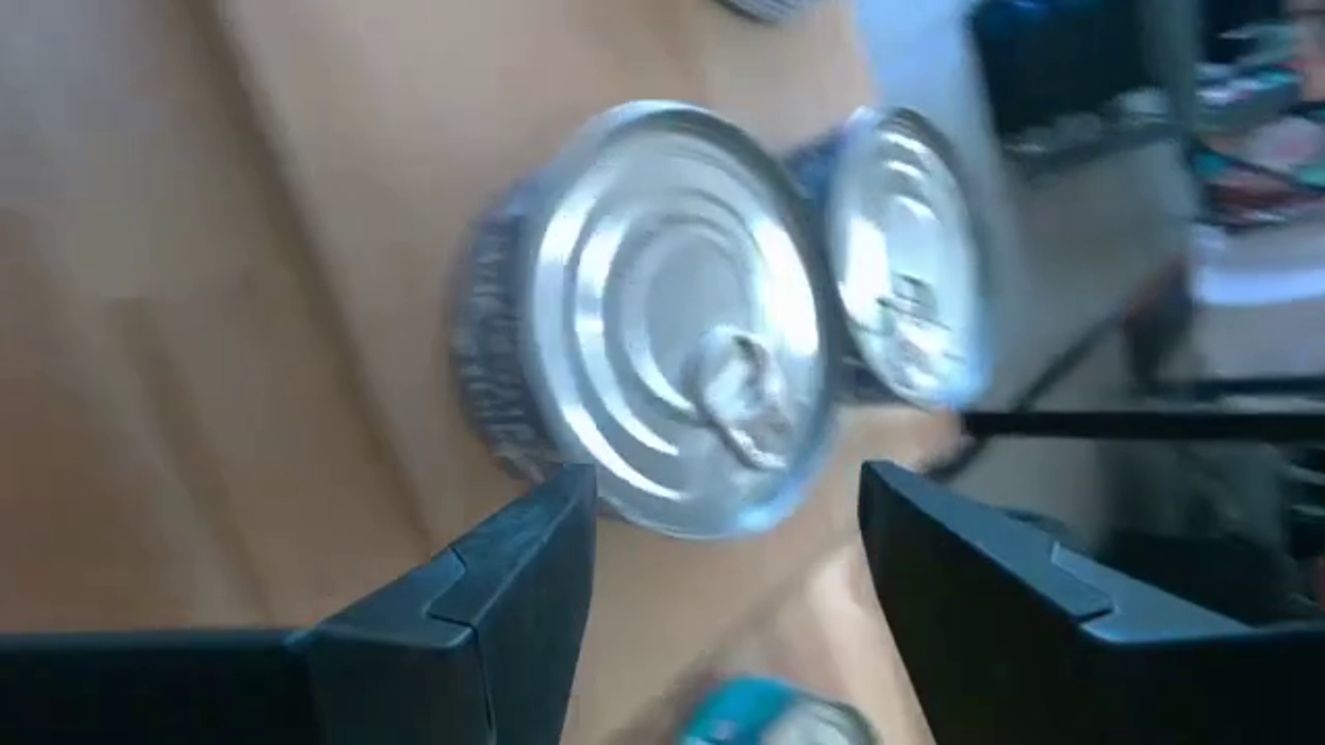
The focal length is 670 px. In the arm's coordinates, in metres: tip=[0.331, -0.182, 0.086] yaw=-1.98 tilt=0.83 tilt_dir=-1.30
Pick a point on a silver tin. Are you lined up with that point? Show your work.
Silver tin: pixel (646, 344)
Going straight down, the gripper lands at: (659, 484)
Offset right in the image ≈ -0.004 m
Offset up in the image ≈ 0.026 m
Image right, in the arm's axes = (cos(yaw), sin(yaw)) = (cos(-1.98), sin(-1.98)) = (-0.398, -0.917)
Image up, in the arm's axes = (-sin(yaw), cos(yaw)) = (0.917, -0.398)
Move = offset right · image right + offset up · image up = -0.004 · (-0.398, -0.917) + 0.026 · (0.917, -0.398) = (0.025, -0.007) m
Target = tip + move = (0.331, -0.182) + (0.025, -0.007) = (0.356, -0.189) m
Distance to move = √(0.025² + (-0.007)²) = 0.026 m
Lined up (within 0.02 m)? 0.026 ≥ 0.02, so no
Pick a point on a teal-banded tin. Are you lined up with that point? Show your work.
Teal-banded tin: pixel (756, 712)
Going straight down, the gripper lands at: (659, 484)
Offset right in the image ≈ 0.078 m
Offset up in the image ≈ -0.072 m
Image right, in the arm's axes = (cos(yaw), sin(yaw)) = (cos(-1.98), sin(-1.98)) = (-0.398, -0.917)
Image up, in the arm's axes = (-sin(yaw), cos(yaw)) = (0.917, -0.398)
Move = offset right · image right + offset up · image up = 0.078 · (-0.398, -0.917) + (-0.072) · (0.917, -0.398) = (-0.097, -0.043) m
Target = tip + move = (0.331, -0.182) + (-0.097, -0.043) = (0.234, -0.225) m
Distance to move = √((-0.097)² + (-0.043)²) = 0.106 m
Lined up (within 0.02 m)? 0.106 ≥ 0.02, so no
